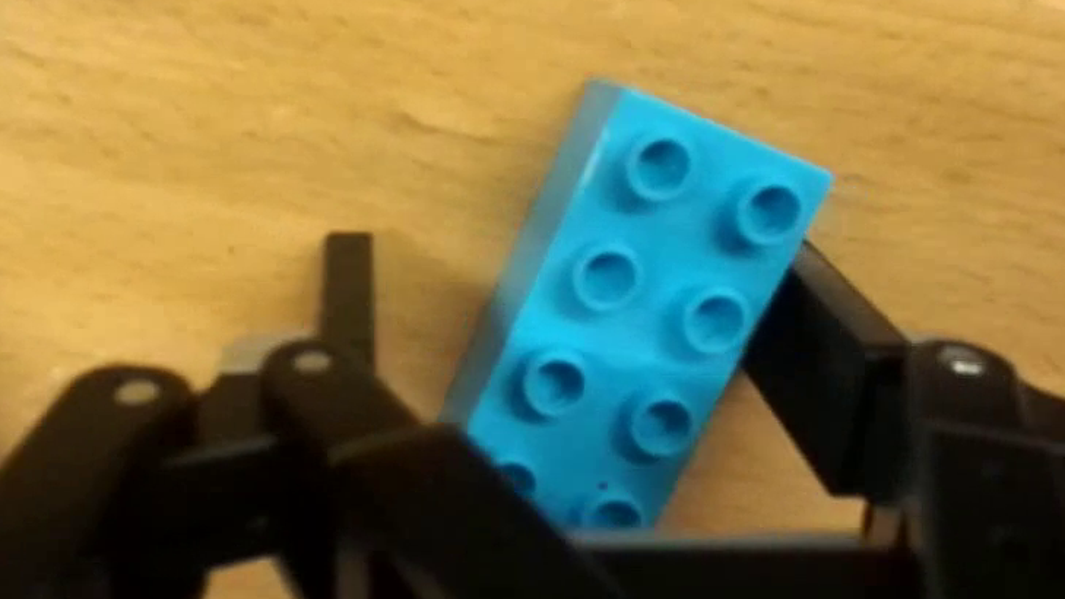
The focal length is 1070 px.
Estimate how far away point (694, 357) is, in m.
0.152
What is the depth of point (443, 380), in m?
0.174
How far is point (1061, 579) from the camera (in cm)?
8.1
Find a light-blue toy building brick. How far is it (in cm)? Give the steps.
Location: (637, 306)
Opposite edges: (507, 263), (735, 369)
Size in the image = √((735 - 507)² + (369 - 263)²) = 251 px
Physical size ≈ 3.6 cm
Distance from the camera = focal length × physical size / size in the image = 1070 × 3.6 / 251 = 15.3 cm
